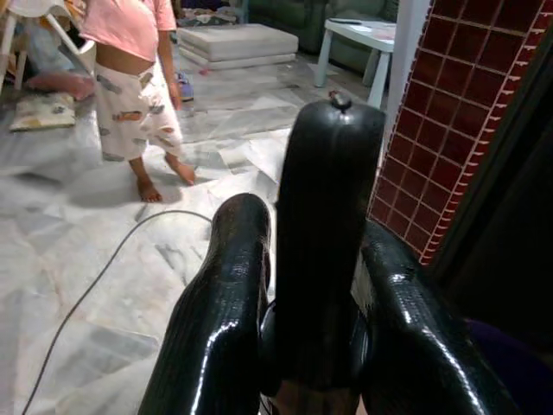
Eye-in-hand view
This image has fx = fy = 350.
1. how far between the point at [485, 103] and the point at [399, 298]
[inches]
~22.3 inches
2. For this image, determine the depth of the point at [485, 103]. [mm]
Roughly 520 millimetres.
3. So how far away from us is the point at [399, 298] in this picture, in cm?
Maybe 6.1 centimetres.
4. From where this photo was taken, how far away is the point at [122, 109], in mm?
About 1062 millimetres.
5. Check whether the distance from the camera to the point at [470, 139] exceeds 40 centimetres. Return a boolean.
True
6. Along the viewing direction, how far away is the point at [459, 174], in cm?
It's 58.4 centimetres away.
